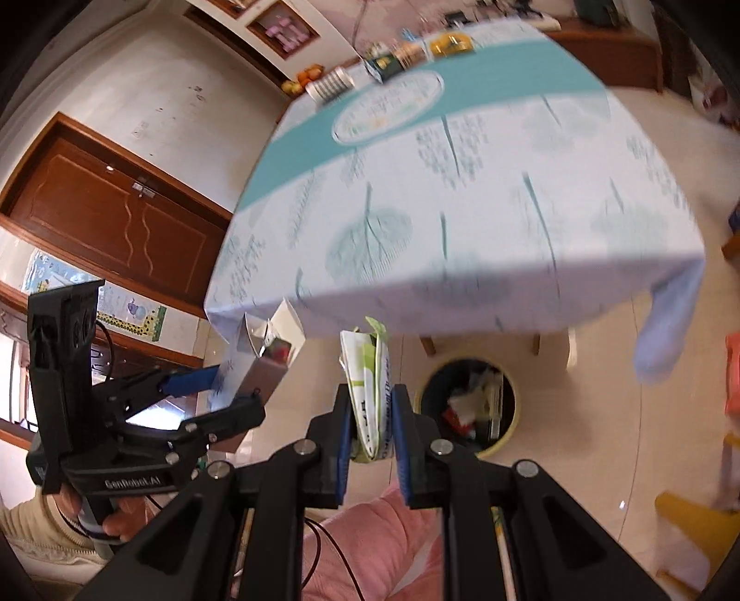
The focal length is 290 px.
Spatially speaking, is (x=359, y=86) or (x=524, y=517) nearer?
(x=524, y=517)

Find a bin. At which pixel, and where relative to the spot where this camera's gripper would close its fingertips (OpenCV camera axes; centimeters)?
(467, 407), offset (22.5, 17.0, 48.3)

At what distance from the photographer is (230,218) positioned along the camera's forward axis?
6.656 ft

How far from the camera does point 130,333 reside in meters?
1.34

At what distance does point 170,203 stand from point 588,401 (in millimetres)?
2724

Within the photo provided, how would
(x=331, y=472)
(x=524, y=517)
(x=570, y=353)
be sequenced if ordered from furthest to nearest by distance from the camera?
(x=570, y=353), (x=331, y=472), (x=524, y=517)

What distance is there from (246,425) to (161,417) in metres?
2.18

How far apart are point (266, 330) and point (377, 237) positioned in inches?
5.69

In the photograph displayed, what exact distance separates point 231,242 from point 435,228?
0.39 meters

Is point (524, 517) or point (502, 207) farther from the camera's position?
point (502, 207)

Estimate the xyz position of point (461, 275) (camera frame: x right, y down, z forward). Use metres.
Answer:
(0.070, -0.034, 0.208)

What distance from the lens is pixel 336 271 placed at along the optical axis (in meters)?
0.28

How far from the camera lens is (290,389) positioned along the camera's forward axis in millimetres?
1192

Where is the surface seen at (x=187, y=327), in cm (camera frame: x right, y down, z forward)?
(-130.7, 6.1, 171.2)

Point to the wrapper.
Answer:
(370,384)

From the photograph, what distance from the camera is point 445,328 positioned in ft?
1.07

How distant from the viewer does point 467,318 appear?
282 mm

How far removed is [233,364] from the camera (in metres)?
0.17

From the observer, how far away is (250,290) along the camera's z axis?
36.3 centimetres

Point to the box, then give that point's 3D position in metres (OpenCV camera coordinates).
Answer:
[257,365], at (-0.069, 0.028, 0.160)

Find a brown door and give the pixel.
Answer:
(107, 217)
